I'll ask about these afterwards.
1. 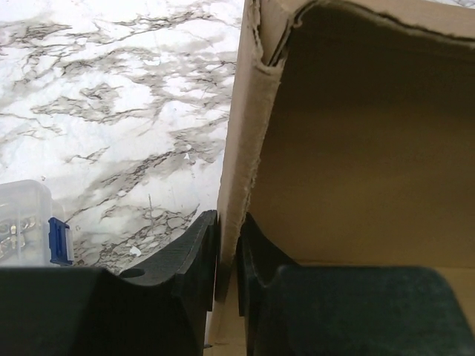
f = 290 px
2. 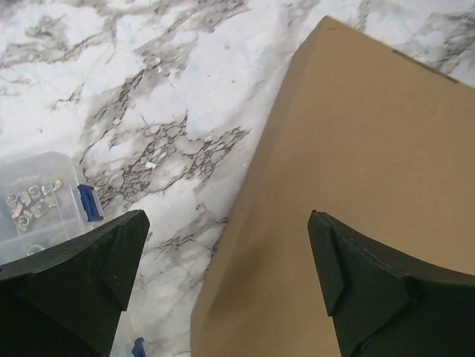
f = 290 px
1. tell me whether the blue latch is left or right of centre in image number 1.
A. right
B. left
B. left
